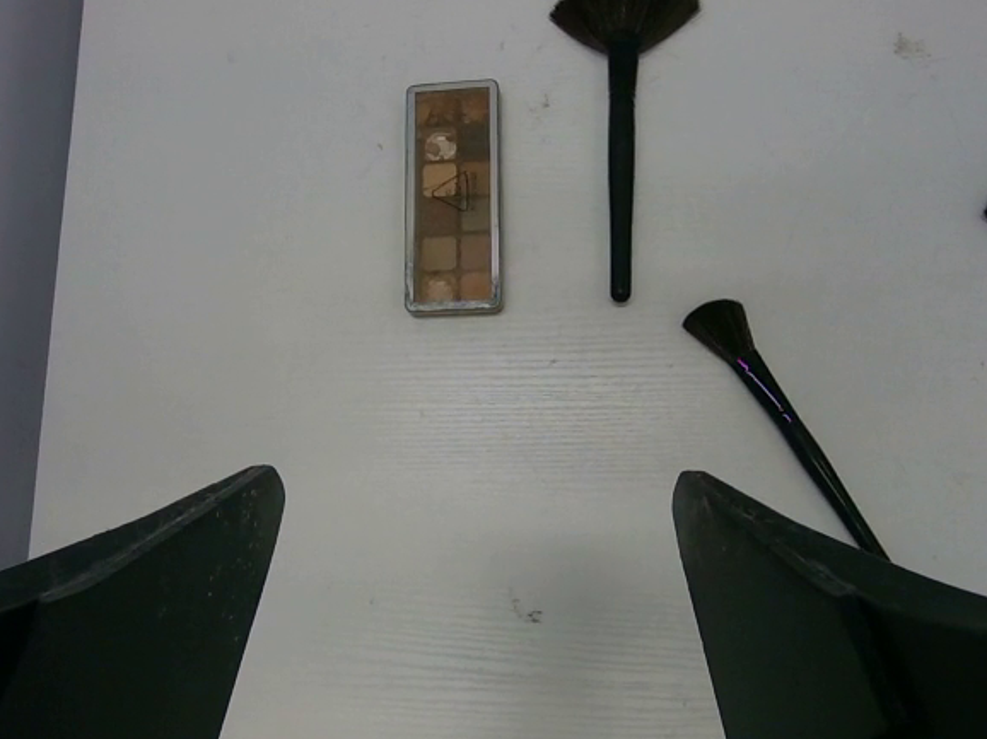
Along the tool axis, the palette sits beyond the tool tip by 0.248 meters.
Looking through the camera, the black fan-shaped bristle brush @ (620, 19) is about 0.365 meters away.
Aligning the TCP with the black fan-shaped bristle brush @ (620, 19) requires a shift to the right.
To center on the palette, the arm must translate left.
